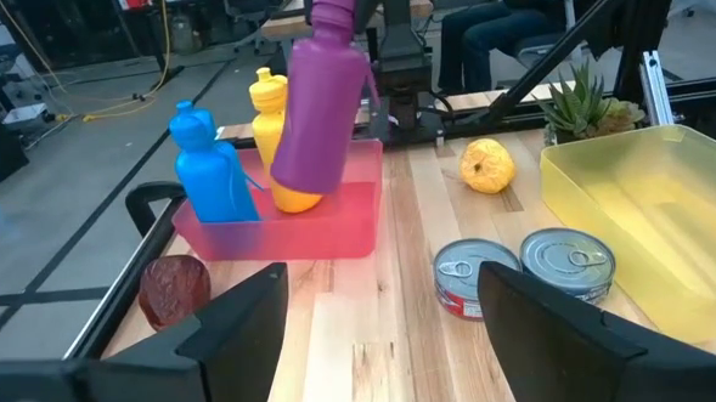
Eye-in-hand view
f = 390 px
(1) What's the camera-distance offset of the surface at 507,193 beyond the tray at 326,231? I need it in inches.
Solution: 3.5
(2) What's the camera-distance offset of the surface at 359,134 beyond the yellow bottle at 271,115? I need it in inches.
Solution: 9.2
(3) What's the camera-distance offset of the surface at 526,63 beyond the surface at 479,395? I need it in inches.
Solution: 74.1
